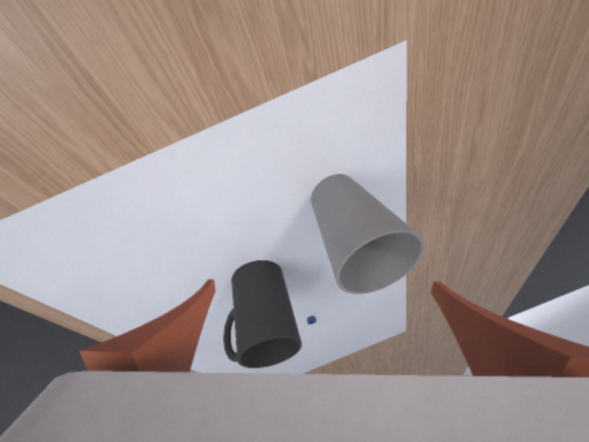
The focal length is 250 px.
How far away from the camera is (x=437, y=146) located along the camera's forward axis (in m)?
0.281

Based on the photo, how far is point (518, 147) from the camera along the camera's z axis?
1.035ft

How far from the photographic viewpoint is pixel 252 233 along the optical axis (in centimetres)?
29.3

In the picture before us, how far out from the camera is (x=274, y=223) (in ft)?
0.958

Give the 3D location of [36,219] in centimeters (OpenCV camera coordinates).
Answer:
(-23.0, -0.2, 21.8)

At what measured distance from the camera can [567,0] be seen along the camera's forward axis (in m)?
0.215

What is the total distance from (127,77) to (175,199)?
0.105m

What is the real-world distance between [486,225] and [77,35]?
0.541 meters

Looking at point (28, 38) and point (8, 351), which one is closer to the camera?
point (28, 38)

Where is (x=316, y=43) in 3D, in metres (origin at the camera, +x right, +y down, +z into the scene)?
(0.017, -0.136, 0.188)

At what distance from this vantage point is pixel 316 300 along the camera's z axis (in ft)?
1.410

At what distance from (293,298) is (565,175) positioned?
46.7 centimetres

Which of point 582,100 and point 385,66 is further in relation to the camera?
point 582,100

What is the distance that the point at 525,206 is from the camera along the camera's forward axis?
1.337 feet

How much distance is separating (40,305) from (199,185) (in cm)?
24.3

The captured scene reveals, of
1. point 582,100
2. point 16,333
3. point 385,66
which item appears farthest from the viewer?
point 16,333

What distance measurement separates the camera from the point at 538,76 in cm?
25.6
